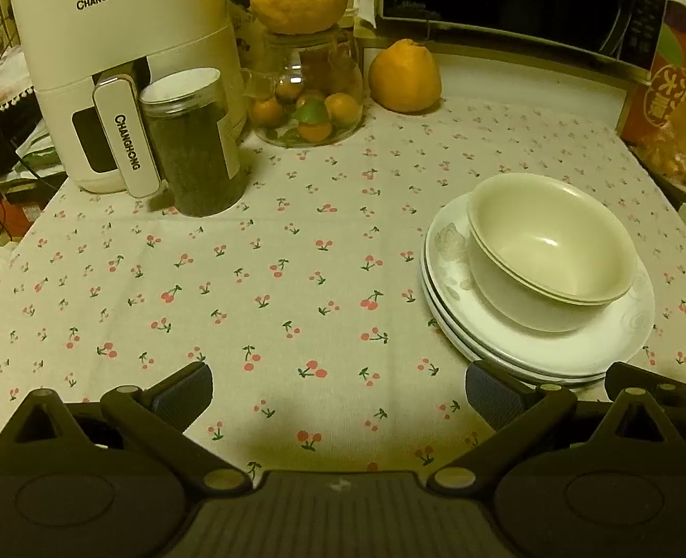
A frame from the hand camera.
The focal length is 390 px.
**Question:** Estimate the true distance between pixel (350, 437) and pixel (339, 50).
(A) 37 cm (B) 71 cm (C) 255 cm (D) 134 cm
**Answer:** (A)

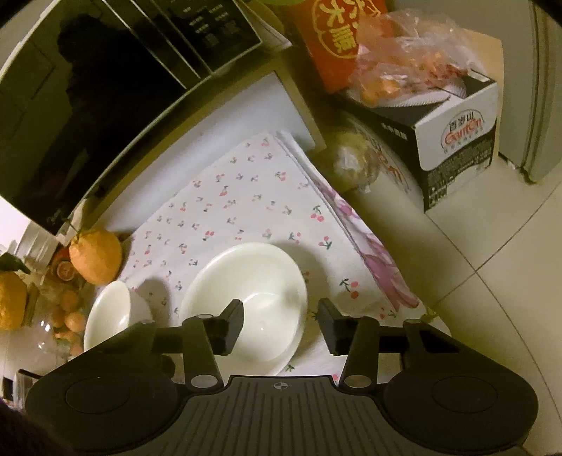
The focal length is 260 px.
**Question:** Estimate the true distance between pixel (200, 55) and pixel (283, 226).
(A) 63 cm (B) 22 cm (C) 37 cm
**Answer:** (B)

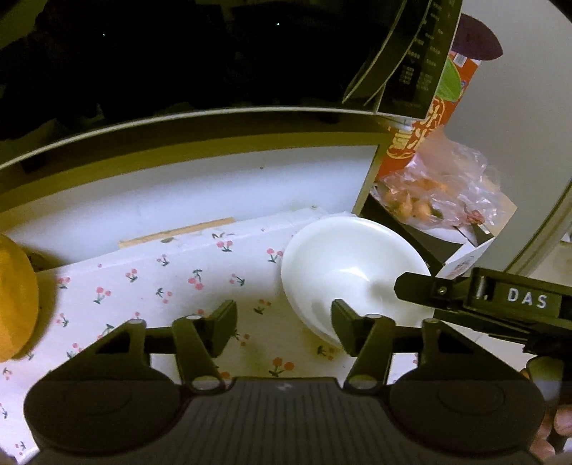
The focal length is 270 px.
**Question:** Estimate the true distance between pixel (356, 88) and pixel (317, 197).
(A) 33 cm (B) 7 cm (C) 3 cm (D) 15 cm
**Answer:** (D)

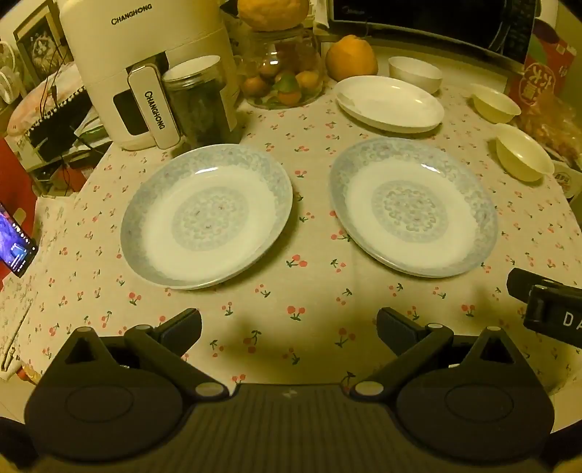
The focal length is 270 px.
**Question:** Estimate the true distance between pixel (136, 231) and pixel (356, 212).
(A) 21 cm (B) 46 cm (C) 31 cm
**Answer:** (A)

